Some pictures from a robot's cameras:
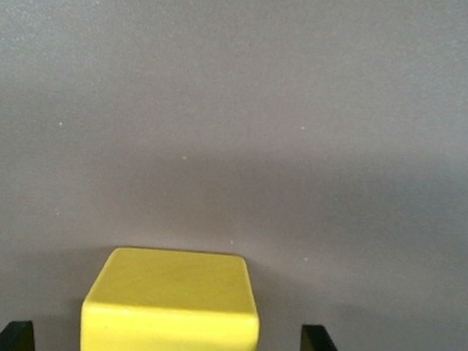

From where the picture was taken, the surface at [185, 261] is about 0.163 m away.
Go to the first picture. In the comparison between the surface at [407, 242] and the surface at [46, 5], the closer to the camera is the surface at [46, 5].
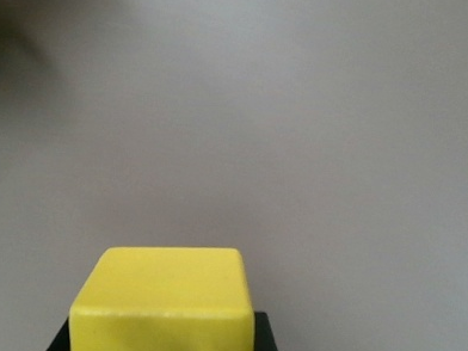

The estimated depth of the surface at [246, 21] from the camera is 0.379 m.
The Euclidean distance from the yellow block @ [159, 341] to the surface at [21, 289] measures 0.341 m.
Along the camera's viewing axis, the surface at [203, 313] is 0.125 m out.
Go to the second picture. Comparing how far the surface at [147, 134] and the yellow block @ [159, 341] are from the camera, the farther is the surface at [147, 134].
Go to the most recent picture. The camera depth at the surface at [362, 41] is 0.380 m.
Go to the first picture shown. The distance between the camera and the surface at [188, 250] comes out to 0.172 m.
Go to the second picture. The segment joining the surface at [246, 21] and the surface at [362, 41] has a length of 0.095 m.
